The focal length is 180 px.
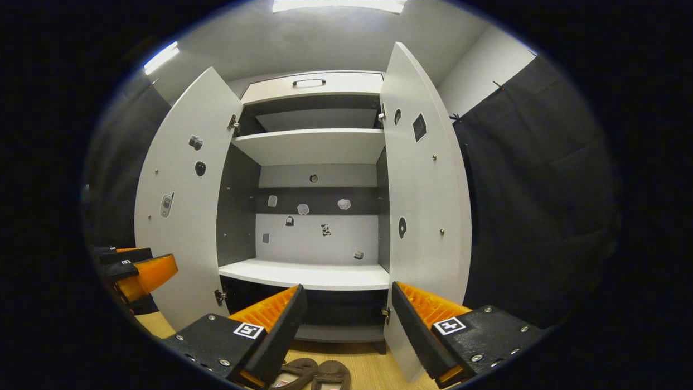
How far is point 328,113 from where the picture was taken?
0.60m

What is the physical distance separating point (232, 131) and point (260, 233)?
1.497 feet

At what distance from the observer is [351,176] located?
0.72 meters

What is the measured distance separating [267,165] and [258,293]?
2.044ft

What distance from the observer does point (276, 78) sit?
0.52m

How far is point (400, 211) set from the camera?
1.089 ft

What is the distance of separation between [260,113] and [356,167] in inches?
18.18

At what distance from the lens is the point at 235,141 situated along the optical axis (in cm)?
46.8

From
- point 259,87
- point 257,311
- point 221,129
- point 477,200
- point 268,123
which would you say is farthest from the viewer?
point 477,200

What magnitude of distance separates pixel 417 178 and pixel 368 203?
44.6 centimetres

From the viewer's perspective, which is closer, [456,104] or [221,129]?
[221,129]

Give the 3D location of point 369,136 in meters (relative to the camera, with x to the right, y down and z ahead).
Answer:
(0.068, -0.195, 0.499)

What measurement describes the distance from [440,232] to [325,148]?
1.580ft

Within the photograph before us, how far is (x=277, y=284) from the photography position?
0.37 m

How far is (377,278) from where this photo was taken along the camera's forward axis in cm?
42.4

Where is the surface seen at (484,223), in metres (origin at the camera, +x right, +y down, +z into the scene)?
(0.742, 0.164, 0.731)

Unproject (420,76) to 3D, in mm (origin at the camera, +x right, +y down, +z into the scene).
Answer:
(115, -213, 202)

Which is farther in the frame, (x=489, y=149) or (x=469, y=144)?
(x=469, y=144)

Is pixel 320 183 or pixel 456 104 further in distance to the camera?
pixel 456 104

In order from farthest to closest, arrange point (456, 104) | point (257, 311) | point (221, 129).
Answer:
1. point (456, 104)
2. point (221, 129)
3. point (257, 311)

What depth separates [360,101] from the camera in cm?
52.7

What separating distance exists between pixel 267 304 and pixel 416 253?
215mm

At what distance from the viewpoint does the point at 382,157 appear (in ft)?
1.96
